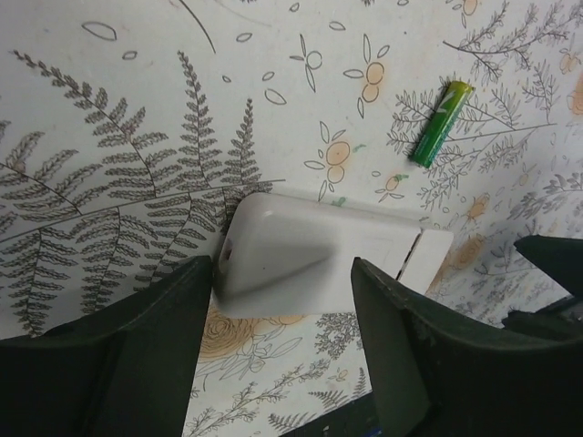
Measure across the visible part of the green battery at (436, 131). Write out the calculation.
Real size ≈ 4.2 cm
Edges: (418, 163), (464, 83)
Apparent size = √((464 - 418)² + (163 - 83)²) = 92 px
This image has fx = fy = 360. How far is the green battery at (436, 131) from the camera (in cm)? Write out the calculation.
Depth = focal length × real size / apparent size = 360 × 4.2 / 92 = 16.4 cm
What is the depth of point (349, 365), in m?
0.245
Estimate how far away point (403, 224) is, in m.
0.179
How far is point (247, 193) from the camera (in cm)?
14.6
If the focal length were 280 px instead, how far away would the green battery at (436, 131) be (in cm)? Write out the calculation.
Depth = focal length × real size / apparent size = 280 × 4.2 / 92 = 12.8 cm
